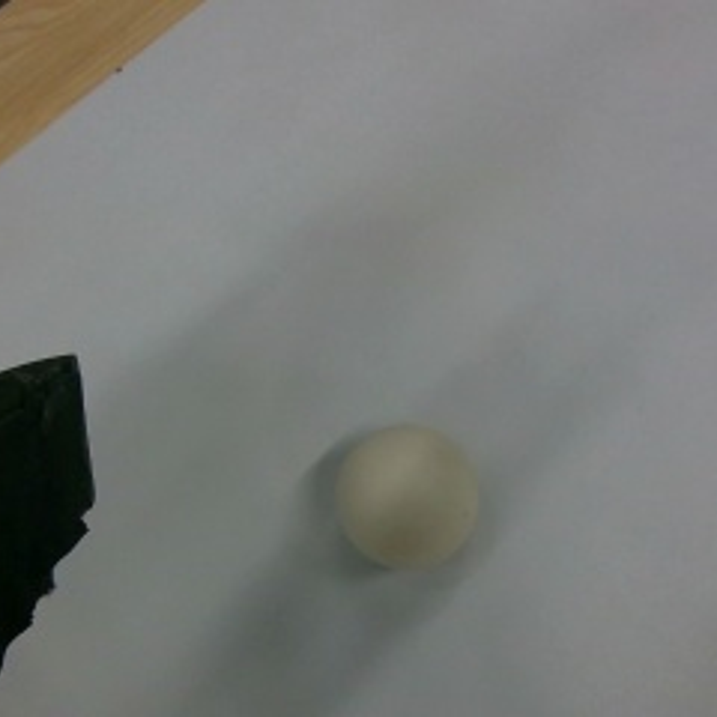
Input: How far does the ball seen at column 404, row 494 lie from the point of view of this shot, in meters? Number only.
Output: 0.169
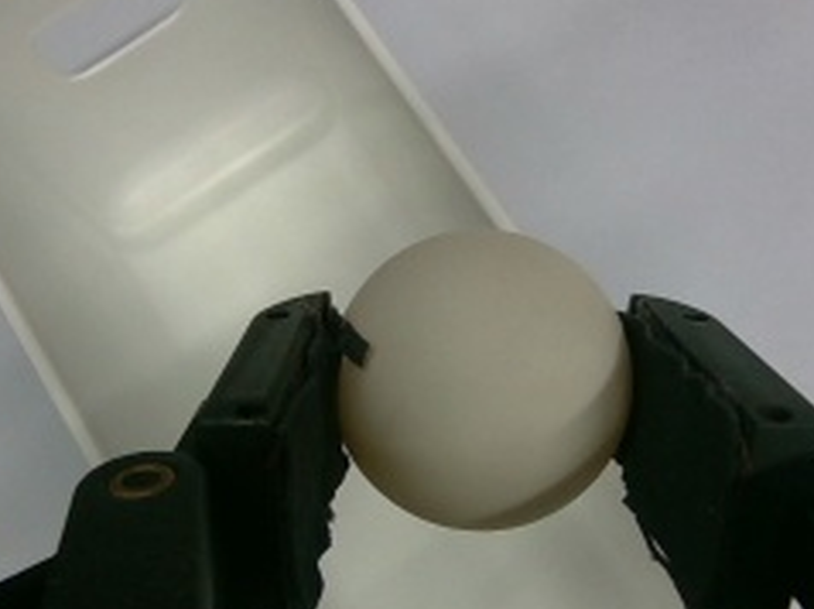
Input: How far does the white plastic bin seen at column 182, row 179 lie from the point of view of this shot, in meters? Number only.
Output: 0.254
